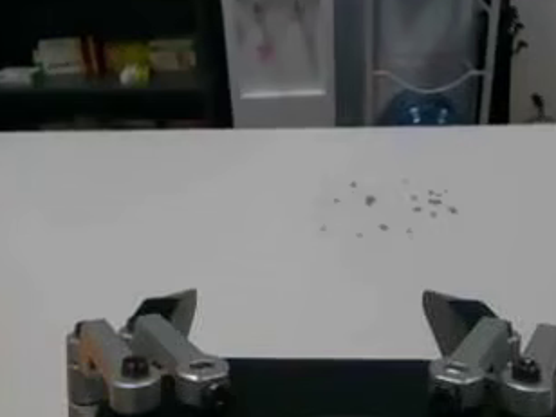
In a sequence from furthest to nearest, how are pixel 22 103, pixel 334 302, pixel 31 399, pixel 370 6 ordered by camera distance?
pixel 22 103
pixel 370 6
pixel 334 302
pixel 31 399

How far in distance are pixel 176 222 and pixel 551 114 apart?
1.832m

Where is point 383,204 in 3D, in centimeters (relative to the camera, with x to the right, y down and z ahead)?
(9.0, -0.4, 50.3)

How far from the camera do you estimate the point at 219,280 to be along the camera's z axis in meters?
0.432

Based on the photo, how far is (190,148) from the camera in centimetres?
61.7

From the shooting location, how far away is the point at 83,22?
6.399 feet

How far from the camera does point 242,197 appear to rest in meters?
0.527

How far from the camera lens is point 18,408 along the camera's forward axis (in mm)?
345

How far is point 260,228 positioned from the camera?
0.486 m

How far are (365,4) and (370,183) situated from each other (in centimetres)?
129.6

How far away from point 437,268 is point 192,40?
1593mm

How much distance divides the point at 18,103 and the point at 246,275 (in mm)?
1895

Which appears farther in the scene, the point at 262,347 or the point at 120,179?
the point at 120,179

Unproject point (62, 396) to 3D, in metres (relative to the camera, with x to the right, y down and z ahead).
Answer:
(-0.125, 0.108, 0.351)

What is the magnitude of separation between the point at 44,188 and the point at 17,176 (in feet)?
0.156

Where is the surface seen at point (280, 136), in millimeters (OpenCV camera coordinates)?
(3, -78, 629)

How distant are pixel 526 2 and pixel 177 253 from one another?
1745 millimetres

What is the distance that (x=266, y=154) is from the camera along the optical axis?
598 mm

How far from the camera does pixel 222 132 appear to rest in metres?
0.648

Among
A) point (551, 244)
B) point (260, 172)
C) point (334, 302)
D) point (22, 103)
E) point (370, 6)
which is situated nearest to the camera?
point (334, 302)

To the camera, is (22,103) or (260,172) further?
(22,103)

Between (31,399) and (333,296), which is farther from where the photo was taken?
(333,296)

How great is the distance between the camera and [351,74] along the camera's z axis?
198.4cm
